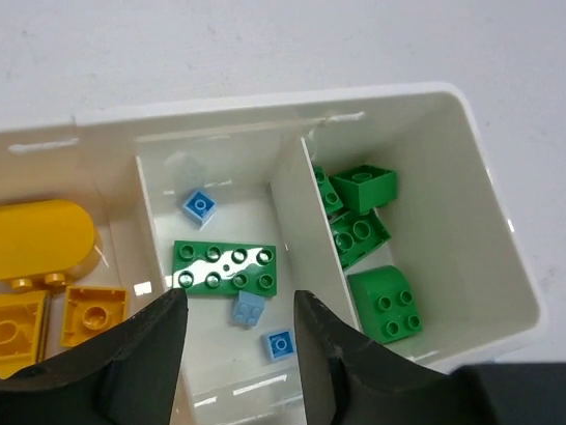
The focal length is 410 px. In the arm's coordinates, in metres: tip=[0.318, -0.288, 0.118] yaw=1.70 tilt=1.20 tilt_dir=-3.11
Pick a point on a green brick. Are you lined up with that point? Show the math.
Green brick: at (207, 268)
Spot straight below the gripper: (211, 330)
Error right in the image ≈ -0.005 m
Error up in the image ≈ 0.035 m
Image right, in the arm's axes = (cos(yaw), sin(yaw)) = (cos(1.70), sin(1.70)) = (-0.129, 0.992)
Image up, in the arm's axes = (-sin(yaw), cos(yaw)) = (-0.992, -0.129)
Move = error right × image right + error up × image up = -0.005 × (-0.129, 0.992) + 0.035 × (-0.992, -0.129) = (-0.034, -0.009) m
New position = tip + move = (0.318, -0.288) + (-0.034, -0.009) = (0.284, -0.297) m
Length of the move = √((-0.034)² + (-0.009)²) = 0.035 m
Lined up (within 0.02 m)? 0.035 ≥ 0.02, so no
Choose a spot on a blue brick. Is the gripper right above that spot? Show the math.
Blue brick: at (249, 305)
Spot straight below the gripper: (211, 330)
Error right in the image ≈ 0.020 m
Error up in the image ≈ 0.013 m
Image right, in the arm's axes = (cos(yaw), sin(yaw)) = (cos(1.70), sin(1.70)) = (-0.129, 0.992)
Image up, in the arm's axes = (-sin(yaw), cos(yaw)) = (-0.992, -0.129)
Move = error right × image right + error up × image up = 0.020 × (-0.129, 0.992) + 0.013 × (-0.992, -0.129) = (-0.015, 0.018) m
New position = tip + move = (0.318, -0.288) + (-0.015, 0.018) = (0.303, -0.270) m
Length of the move = √((-0.015)² + 0.018²) = 0.023 m
Lined up (within 0.02 m)? 0.023 ≥ 0.02, so no
